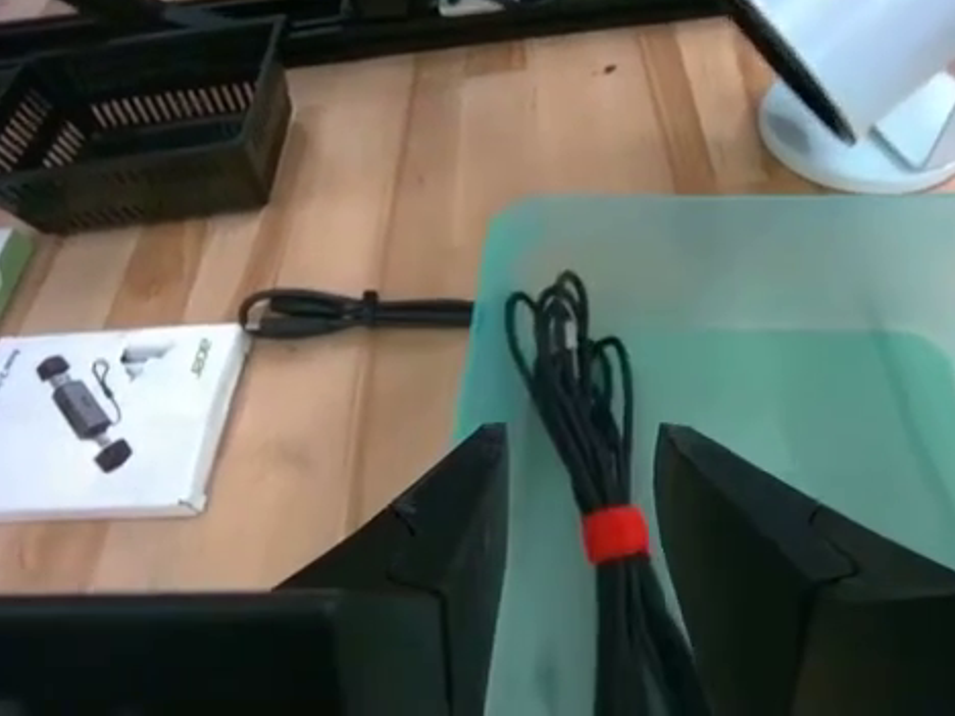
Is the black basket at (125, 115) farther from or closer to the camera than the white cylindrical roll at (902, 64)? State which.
farther

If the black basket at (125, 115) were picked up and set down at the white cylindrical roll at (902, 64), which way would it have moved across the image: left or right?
right

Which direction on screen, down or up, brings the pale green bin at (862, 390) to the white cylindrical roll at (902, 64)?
up

